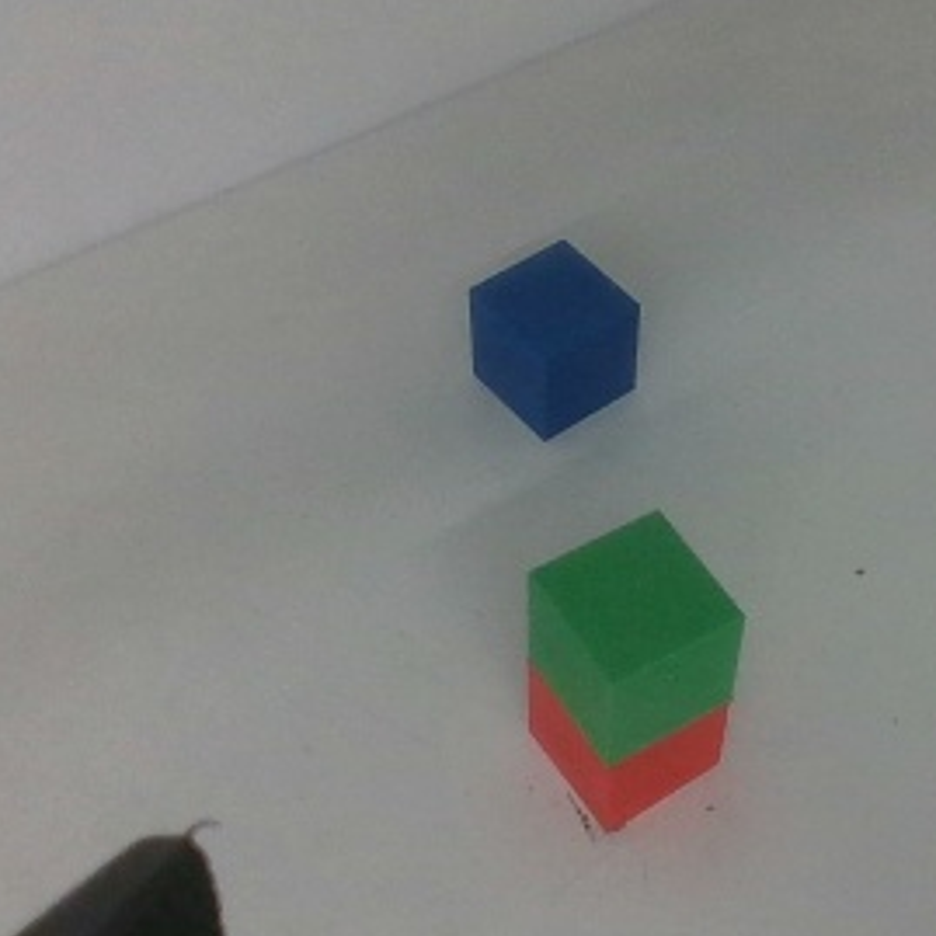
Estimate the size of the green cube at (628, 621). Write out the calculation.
Real size ≈ 6.7 cm
Edges: (585, 545), (684, 721)
Apparent size = √((684 - 585)² + (721 - 545)²) = 202 px
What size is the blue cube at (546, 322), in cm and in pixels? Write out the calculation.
Real size ≈ 6.8 cm
Edges: (512, 264), (598, 407)
Apparent size = √((598 - 512)² + (407 - 264)²) = 167 px
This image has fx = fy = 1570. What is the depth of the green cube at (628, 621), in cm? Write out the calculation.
Distance from the camera = focal length × real size / apparent size = 1570 × 6.7 / 202 = 52.1 cm
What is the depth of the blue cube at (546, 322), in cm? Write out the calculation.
Distance from the camera = focal length × real size / apparent size = 1570 × 6.8 / 167 = 63.9 cm
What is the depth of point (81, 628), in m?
0.596
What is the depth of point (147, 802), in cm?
55.3
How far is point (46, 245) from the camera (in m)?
0.697
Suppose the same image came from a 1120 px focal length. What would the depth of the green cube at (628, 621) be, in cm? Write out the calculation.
Distance from the camera = focal length × real size / apparent size = 1120 × 6.7 / 202 = 37.1 cm
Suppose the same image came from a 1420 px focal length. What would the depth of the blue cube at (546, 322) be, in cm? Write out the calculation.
Distance from the camera = focal length × real size / apparent size = 1420 × 6.8 / 167 = 57.8 cm
